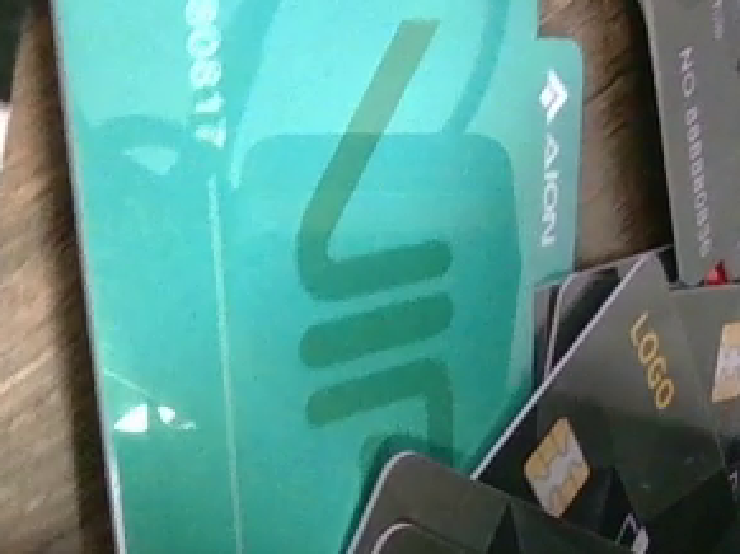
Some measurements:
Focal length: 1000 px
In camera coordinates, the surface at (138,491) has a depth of 7.7 cm.
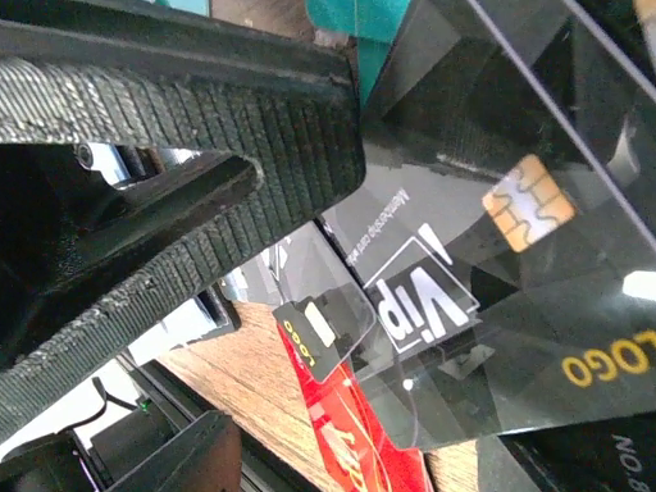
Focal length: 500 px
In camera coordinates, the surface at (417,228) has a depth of 8.1 cm.
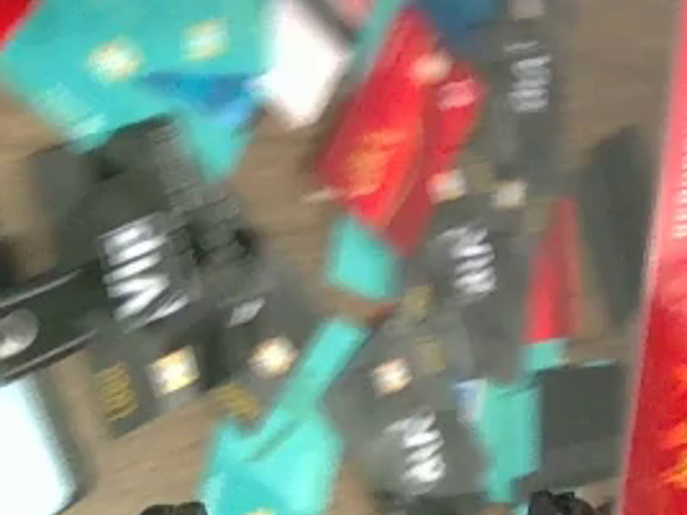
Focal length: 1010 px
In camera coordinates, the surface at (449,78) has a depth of 40.4 cm.
